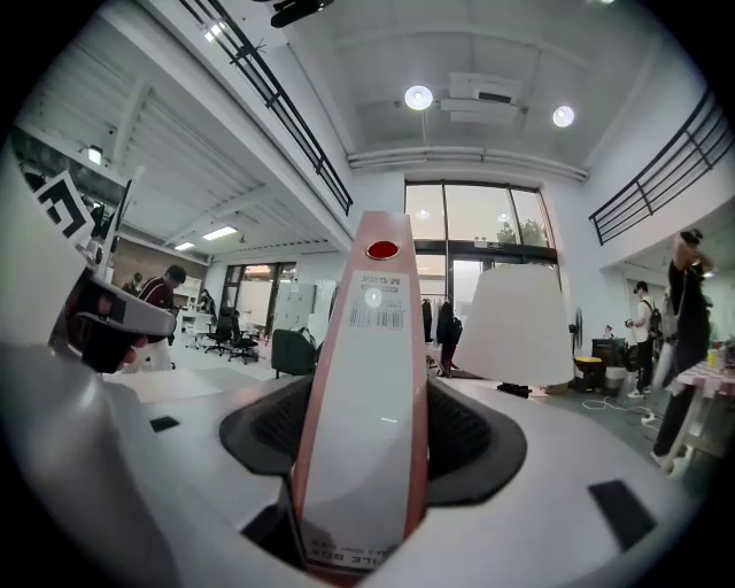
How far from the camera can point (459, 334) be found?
2.589m

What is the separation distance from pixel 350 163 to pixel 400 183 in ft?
4.452

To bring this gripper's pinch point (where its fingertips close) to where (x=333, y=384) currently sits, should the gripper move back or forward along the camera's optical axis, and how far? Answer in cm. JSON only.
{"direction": "back", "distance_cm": 2.8}

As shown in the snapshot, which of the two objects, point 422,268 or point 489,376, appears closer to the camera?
point 489,376

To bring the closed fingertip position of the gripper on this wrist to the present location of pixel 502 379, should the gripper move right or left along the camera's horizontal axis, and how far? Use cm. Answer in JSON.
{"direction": "right", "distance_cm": 17.9}

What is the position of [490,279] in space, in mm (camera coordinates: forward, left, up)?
(260, -203, 21)

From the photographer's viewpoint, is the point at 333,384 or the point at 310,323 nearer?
the point at 333,384

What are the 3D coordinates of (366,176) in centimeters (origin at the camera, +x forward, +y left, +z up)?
(392.4, 11.6, 293.9)

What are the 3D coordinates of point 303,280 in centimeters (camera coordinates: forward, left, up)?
(379.6, 154.4, 25.4)

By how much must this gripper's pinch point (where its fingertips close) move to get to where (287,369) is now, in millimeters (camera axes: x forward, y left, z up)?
(1306, 756, -652)

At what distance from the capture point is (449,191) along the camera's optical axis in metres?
3.631

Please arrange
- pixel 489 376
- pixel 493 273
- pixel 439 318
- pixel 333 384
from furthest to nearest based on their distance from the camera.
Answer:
pixel 439 318 → pixel 493 273 → pixel 489 376 → pixel 333 384

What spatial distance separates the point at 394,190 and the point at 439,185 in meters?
1.157

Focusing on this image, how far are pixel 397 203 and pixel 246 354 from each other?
4.882m

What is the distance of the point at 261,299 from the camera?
4.353 metres

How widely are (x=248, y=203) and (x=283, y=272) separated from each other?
2482mm

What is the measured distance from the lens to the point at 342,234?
10.346 ft

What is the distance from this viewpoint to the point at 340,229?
10.024 ft

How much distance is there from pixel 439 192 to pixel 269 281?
16.357ft

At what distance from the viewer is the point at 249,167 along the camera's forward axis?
1367 millimetres

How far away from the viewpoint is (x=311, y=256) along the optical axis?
387.0 cm

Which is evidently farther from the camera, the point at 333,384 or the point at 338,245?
the point at 338,245

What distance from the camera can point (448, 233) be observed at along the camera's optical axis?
3431 millimetres

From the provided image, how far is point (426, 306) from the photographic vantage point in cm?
285.9

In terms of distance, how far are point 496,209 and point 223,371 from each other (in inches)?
194.75

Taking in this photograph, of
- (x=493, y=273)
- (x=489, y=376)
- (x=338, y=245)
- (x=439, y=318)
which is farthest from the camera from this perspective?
(x=338, y=245)

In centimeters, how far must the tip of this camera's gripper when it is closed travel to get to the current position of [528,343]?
23.6
